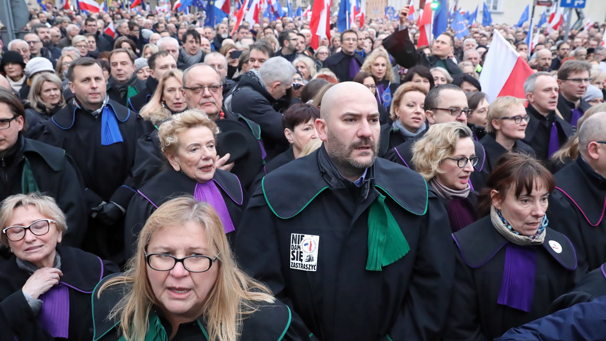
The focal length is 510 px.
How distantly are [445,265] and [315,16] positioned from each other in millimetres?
8254

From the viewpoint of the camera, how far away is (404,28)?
7.66m

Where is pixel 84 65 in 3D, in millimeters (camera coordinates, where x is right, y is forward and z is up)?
(-2016, 4781, 969)

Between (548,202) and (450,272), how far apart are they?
0.94 metres

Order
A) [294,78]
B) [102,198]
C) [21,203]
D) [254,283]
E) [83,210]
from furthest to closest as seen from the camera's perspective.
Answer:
1. [294,78]
2. [102,198]
3. [83,210]
4. [21,203]
5. [254,283]

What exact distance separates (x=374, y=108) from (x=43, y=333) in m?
2.20

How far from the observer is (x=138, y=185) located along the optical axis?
4146 mm

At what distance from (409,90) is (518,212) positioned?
7.19 ft

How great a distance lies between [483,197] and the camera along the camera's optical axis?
302cm

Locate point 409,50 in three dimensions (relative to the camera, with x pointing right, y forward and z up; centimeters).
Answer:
(167, 788, 187)

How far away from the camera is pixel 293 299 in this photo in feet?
8.28

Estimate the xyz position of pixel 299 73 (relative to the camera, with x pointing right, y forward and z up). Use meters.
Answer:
(-0.05, 6.87, 1.31)

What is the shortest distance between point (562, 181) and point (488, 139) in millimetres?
1092

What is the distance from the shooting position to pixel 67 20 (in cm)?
1512

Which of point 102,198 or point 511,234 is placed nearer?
point 511,234

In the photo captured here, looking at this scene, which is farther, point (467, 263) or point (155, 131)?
point (155, 131)

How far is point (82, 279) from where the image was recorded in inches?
123

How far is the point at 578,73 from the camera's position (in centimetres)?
587

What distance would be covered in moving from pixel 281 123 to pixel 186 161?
1546 mm

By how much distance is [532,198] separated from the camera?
106 inches

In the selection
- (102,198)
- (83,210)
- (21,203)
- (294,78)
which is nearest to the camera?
(21,203)

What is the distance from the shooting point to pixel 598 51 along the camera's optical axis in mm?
12662
